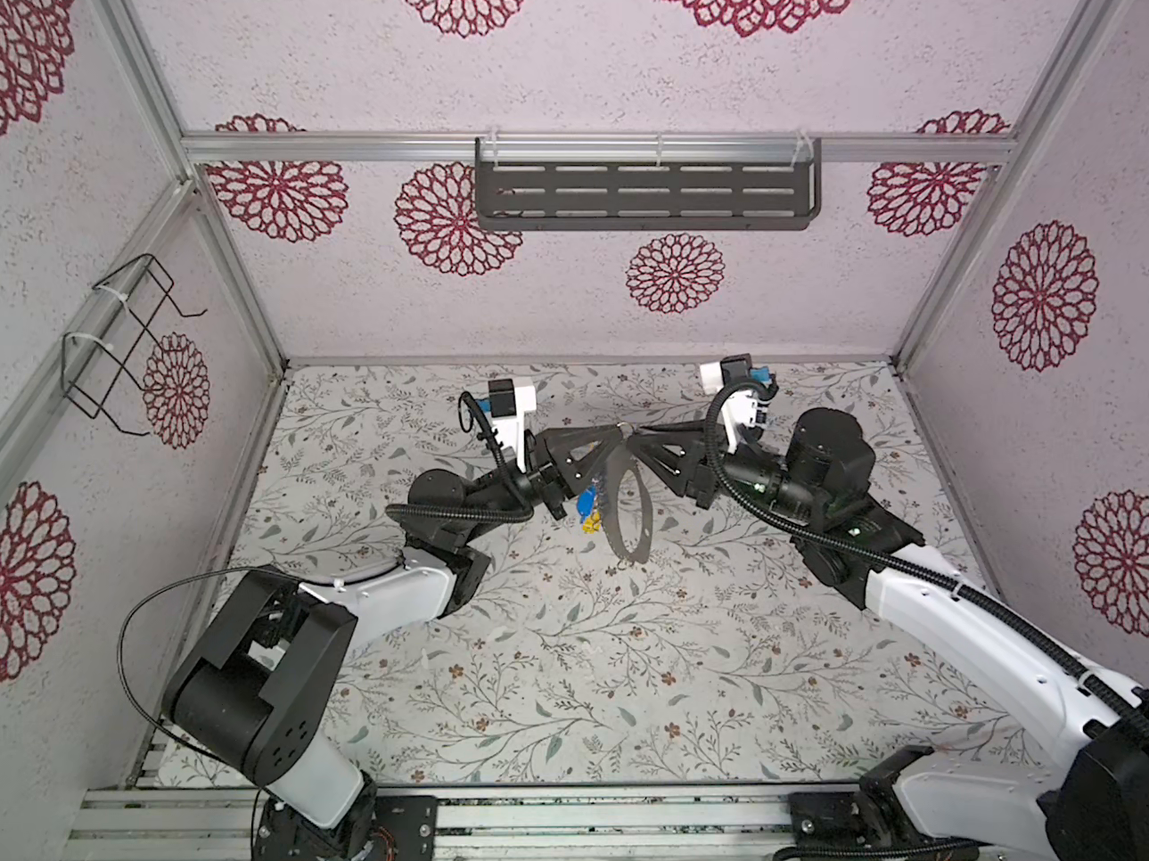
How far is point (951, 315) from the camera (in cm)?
115.9
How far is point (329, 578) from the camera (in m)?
0.532
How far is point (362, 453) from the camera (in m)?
1.112
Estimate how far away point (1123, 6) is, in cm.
79.5
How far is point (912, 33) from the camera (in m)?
0.849
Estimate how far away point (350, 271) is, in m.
1.131
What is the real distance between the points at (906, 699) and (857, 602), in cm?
38.4
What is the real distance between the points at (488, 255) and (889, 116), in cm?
62.8
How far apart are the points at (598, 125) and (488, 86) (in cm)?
16.0
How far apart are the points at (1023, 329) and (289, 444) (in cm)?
116.3
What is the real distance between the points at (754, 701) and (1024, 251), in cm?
75.6
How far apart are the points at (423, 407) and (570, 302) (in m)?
0.322
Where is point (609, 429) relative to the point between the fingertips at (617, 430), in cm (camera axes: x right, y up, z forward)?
-0.9, 0.1, -0.7
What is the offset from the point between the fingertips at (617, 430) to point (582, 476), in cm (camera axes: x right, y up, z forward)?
-3.7, -4.9, -0.3
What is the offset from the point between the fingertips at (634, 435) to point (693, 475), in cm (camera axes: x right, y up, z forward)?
5.3, -3.8, -5.7
